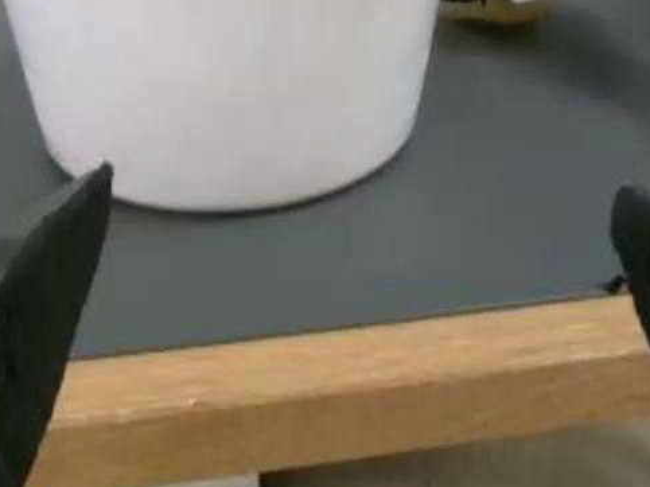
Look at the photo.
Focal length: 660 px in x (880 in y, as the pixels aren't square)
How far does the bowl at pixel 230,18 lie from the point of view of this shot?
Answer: Approximately 22.5 cm.
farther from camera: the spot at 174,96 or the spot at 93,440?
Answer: Looks like the spot at 174,96.
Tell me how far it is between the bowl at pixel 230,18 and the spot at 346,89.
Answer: It comes to 5.4 cm.
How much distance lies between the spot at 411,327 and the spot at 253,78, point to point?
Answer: Roughly 8.8 cm in a straight line.
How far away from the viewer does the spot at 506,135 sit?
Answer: I'd say 33.4 cm.
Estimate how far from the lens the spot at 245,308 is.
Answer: Around 23.3 cm.
